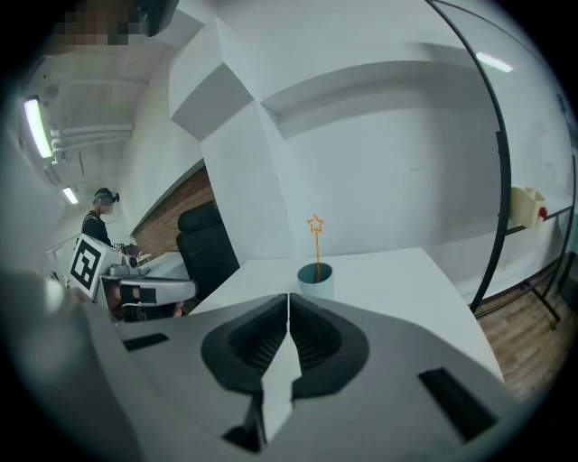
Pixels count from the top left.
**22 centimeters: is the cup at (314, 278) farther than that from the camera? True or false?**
true

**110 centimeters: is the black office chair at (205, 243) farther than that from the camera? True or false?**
false

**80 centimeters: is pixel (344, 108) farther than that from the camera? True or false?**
false

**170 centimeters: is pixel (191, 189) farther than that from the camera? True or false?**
false

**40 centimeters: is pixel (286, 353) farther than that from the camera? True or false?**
false

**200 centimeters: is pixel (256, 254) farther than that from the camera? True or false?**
false

